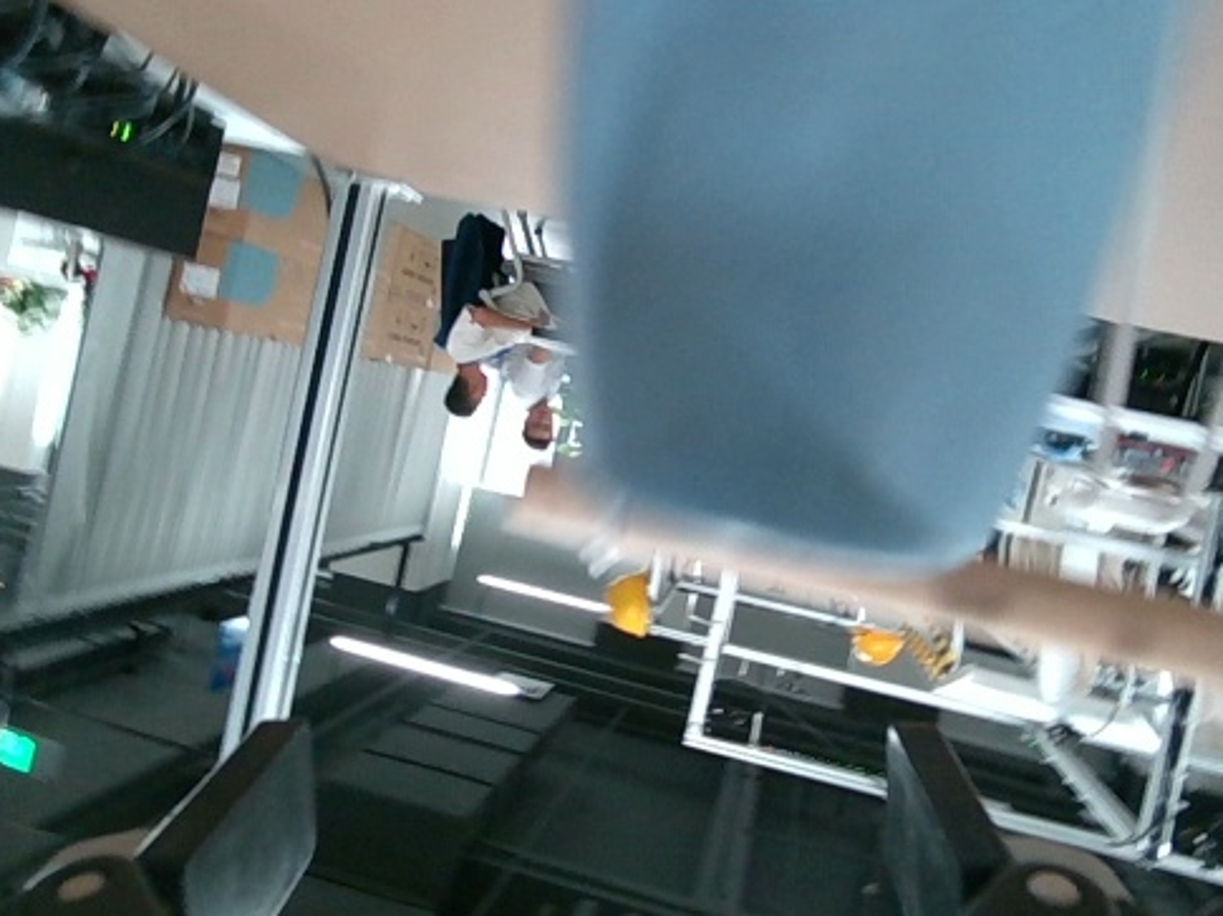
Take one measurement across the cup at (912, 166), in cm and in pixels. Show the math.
Actual size ≈ 7.6 cm
Edge pixels: (568, 132), (1125, 188)
Apparent size = √((1125 − 568)² + (188 − 132)²) = 560 px
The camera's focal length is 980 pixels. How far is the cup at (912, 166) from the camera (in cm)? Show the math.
Distance from the camera = focal length × actual size ÷ apparent size = 980 × 7.6 ÷ 560 = 13.3 cm
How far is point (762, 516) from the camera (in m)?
0.14
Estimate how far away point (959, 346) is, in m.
0.13
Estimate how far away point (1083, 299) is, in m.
0.13
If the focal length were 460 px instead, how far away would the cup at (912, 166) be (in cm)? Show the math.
Distance from the camera = focal length × actual size ÷ apparent size = 460 × 7.6 ÷ 560 = 6.2 cm
